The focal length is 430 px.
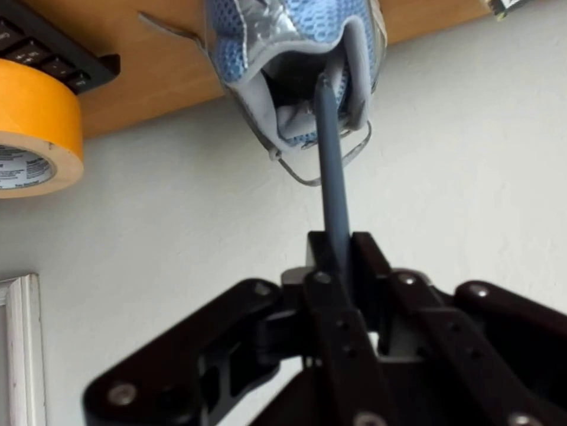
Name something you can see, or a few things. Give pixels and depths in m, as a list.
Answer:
- sneaker (291, 35): 0.170 m

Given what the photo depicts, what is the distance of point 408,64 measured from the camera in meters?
0.414

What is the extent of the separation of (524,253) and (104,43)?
36.7 cm

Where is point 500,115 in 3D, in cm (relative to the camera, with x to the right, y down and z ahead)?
(19.0, -8.5, 39.3)

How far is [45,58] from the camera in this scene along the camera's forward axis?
0.265 meters

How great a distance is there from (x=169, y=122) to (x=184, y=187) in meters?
0.073

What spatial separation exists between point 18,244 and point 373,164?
39.8 centimetres

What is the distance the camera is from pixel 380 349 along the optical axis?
132mm

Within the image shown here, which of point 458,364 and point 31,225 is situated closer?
point 458,364

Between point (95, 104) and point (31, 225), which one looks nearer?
point (95, 104)

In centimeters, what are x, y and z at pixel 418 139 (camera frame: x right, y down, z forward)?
(12.3, -6.7, 40.5)

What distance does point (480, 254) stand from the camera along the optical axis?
0.381 meters

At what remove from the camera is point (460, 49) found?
40.6 centimetres

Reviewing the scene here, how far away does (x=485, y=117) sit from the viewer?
0.396 m

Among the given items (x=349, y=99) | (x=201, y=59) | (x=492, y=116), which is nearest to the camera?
(x=349, y=99)

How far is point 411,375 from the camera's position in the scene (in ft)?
0.304

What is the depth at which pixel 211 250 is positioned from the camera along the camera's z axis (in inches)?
16.91

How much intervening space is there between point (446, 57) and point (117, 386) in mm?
413
